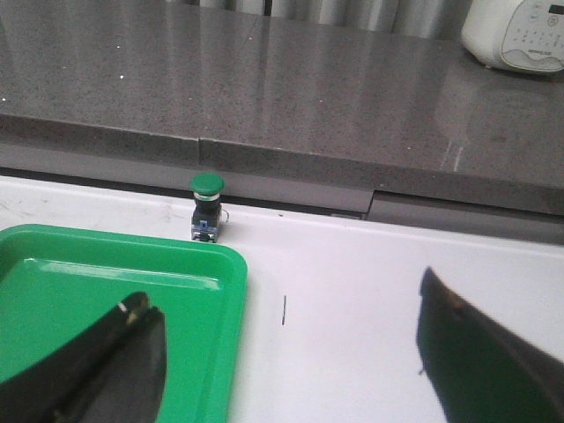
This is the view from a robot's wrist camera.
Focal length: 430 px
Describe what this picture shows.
A green tray and a small bottle with a green cap sit on a white surface in front of a dark speckled countertop, with dark gripper fingers blurred in the foreground.
How far is the spot at x=127, y=208 located from the point at x=370, y=274 (centimetres)? Format: JSON
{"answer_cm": 30.9}
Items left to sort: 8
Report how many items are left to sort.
There are 8 items left to sort.
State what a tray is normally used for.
Holding or carrying items.
Tell me: the spot at x=486, y=317 or the spot at x=444, y=256, which is nearer the camera? Format: JSON
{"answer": "spot at x=486, y=317"}
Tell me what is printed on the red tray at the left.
The tray is green, with no print visible.
Estimate the real-world distance between the spot at x=486, y=317 and the spot at x=444, y=256. Answer in centimetres. Format: JSON
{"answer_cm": 47.9}
So how far away from us is the spot at x=322, y=122 in this picture (centimetres)? Format: JSON
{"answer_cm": 59.6}
